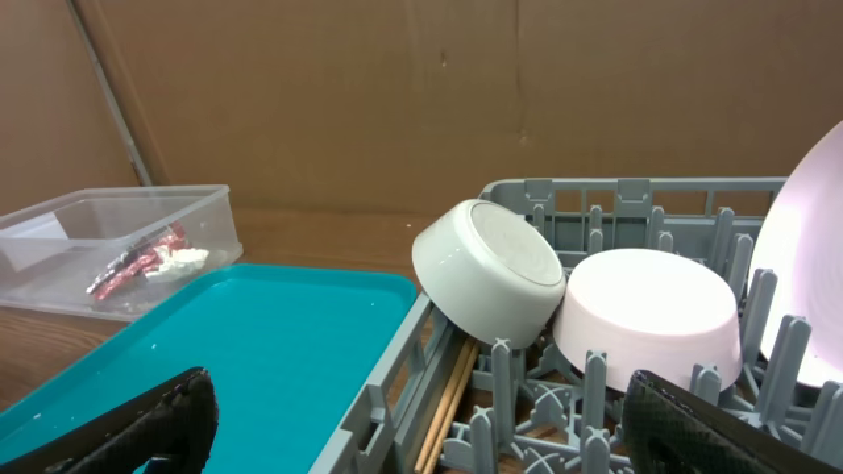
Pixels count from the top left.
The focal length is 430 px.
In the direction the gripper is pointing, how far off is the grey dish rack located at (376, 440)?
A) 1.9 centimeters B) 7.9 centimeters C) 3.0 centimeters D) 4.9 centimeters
B
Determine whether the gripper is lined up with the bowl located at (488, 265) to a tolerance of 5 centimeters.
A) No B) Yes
A
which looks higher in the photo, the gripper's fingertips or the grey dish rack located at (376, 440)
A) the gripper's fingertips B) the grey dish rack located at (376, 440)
A
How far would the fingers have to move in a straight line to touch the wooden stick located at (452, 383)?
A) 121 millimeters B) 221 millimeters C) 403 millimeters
B
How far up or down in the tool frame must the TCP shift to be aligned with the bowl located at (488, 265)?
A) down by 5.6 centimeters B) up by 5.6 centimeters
A
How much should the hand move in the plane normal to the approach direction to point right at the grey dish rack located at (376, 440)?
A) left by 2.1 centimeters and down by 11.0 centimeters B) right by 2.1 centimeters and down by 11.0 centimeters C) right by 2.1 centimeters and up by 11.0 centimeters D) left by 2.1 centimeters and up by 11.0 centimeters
A
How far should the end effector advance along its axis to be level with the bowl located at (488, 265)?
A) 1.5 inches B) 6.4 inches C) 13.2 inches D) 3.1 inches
B
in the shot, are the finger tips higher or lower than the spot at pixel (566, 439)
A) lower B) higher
B
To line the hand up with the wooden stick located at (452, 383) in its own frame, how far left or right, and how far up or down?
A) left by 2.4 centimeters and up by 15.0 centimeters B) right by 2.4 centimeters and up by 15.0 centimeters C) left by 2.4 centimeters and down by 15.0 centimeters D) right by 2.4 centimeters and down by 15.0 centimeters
D
